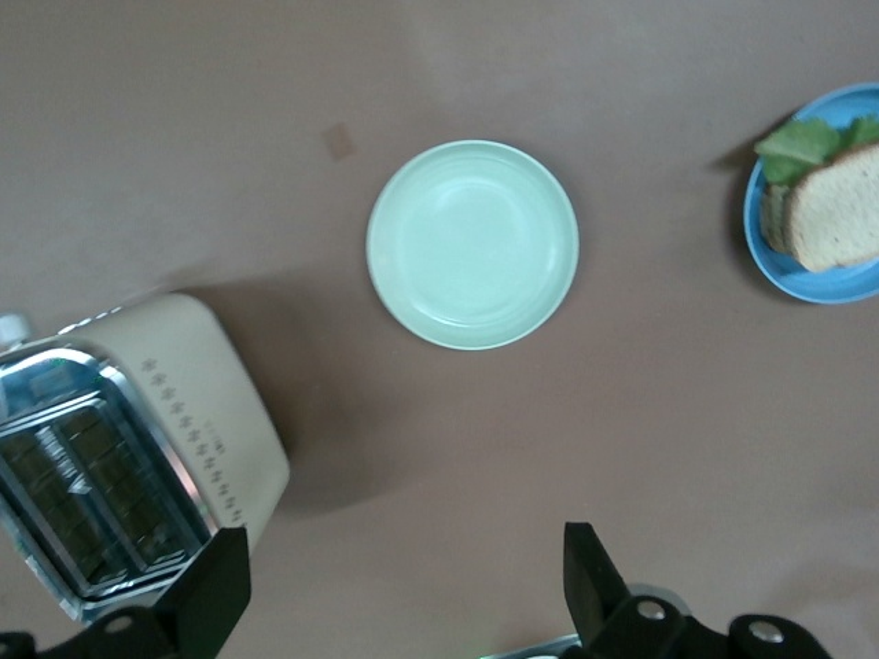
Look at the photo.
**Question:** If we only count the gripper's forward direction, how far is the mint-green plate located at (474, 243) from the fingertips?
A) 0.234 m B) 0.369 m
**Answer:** B

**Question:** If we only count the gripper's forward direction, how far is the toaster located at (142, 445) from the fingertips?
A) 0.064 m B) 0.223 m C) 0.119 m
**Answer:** B

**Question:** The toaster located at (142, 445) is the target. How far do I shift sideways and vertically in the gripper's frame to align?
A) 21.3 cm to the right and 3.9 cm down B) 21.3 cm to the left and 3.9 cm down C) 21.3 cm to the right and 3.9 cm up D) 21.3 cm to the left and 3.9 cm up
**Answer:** B

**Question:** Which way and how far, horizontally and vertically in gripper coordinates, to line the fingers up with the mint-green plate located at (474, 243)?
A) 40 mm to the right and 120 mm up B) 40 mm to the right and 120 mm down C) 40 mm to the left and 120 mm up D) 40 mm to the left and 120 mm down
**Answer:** A

